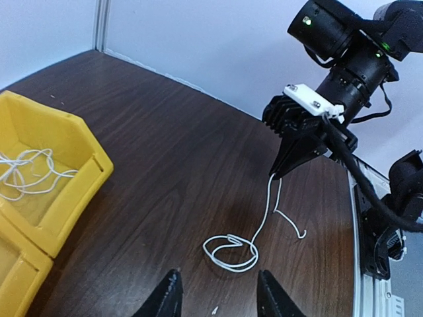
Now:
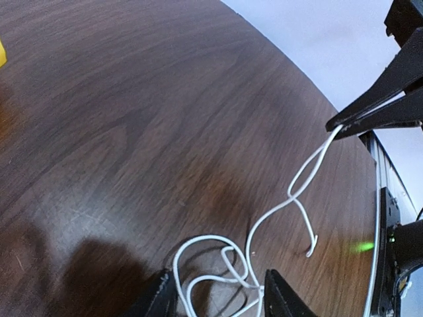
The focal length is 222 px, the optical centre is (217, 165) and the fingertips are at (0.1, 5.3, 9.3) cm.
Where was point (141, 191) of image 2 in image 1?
[192, 216]
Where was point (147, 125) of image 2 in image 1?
[186, 187]
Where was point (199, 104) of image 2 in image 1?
[208, 170]
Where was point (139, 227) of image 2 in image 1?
[195, 231]
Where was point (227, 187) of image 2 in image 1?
[232, 208]
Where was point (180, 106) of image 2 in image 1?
[199, 174]
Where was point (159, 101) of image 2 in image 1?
[189, 174]
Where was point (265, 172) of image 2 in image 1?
[253, 196]
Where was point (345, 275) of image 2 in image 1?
[325, 246]
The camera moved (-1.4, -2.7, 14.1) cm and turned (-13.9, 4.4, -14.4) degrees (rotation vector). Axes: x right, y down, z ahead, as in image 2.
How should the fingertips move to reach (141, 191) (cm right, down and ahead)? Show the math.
Same point in image 1: (192, 216)
Lens distortion: small
With the camera's turn undone = (192, 216) rotated by (13.9, -4.4, 14.4) degrees = (170, 152)
Disparity in y = 152 - 191 = -39 px
Pixels from centre = 152 - 165 = -13 px
Depth = (focal length * move down - pixels from centre * move ahead) / disparity = (222 * (-2.7) - (-13) * 14.1) / (-39) = (-599.4 - (-183.3)) / (-39) = -416.1 / (-39) = 10.7 cm
Right of the camera = (x - centre x) * depth / focal length = (141 - 217) * 10.7 / 222 = -3.7 cm
Down from the camera = (y - centre y) * depth / focal length = (191 - 165) * 10.7 / 222 = 1.3 cm
Offset = (right, down, depth) - fingertips = (-3.7, 1.3, 10.7) - (0.1, 5.3, 9.3) = (-3.8, -4.0, 1.4) cm
Would the fingertips close on that exact spot? no
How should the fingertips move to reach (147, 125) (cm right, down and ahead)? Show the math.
Same point in image 1: (186, 187)
Lens distortion: too large to triangulate
Estimated depth: about 12.9 cm
Right of the camera: about -4.3 cm
Down from the camera: about -2.4 cm
Offset = (right, down, depth) - fingertips = (-4.3, -2.4, 12.9) - (0.1, 5.3, 9.3) = (-4.4, -7.7, 3.6) cm
Would the fingertips close on that exact spot? no
